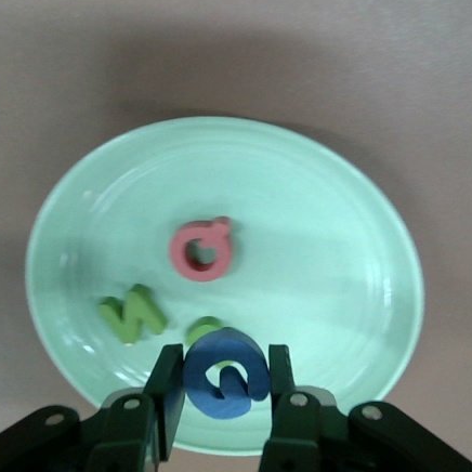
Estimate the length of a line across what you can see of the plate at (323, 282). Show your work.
Physical span ~ 18.6 cm
Opposite edges: (27, 257), (419, 268)
Apparent span = sqrt((419 - 27)**2 + (268 - 257)**2) = 392 px
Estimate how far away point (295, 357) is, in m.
0.24
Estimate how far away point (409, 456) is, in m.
0.09
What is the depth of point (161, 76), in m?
0.19
